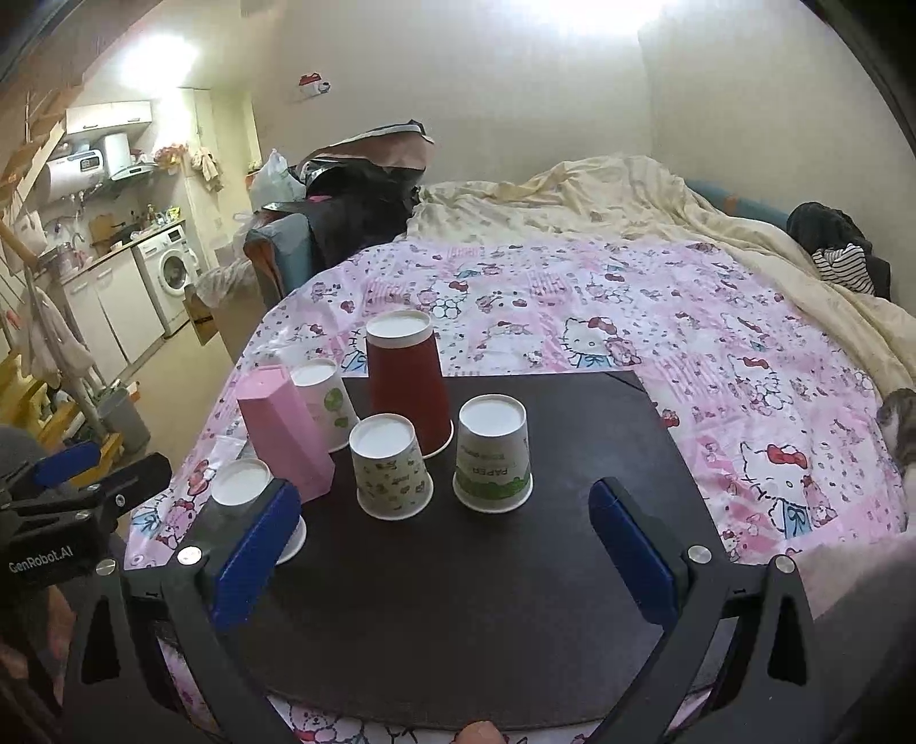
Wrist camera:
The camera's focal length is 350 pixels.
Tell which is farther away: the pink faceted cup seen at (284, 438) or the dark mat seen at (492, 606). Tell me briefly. The pink faceted cup is farther.
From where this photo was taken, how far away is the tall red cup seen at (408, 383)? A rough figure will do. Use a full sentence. The camera is 300 millimeters from the tall red cup seen at (408, 383).
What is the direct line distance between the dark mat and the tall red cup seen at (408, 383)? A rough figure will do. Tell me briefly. Around 192 millimeters.
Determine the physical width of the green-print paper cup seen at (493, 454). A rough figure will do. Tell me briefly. 58 millimeters wide.
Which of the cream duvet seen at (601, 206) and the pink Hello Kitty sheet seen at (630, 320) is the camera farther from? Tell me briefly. the cream duvet
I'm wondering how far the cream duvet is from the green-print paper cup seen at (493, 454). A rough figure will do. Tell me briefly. roughly 1336 millimeters
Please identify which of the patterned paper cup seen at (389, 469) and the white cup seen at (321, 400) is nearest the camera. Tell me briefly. The patterned paper cup is nearer the lens.
